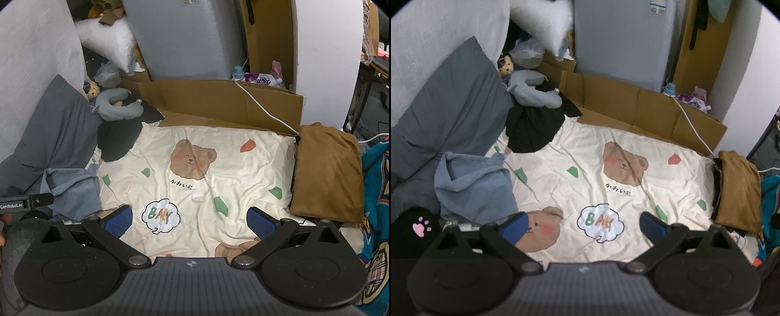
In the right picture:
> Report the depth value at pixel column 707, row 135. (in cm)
66.8 centimetres
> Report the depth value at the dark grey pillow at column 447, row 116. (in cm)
48.6 centimetres
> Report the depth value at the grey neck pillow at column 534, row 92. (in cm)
71.3 centimetres
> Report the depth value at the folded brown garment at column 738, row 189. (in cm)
51.0 centimetres
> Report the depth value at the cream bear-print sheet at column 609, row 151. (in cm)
75.0 centimetres
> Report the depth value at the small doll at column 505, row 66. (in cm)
69.0 centimetres
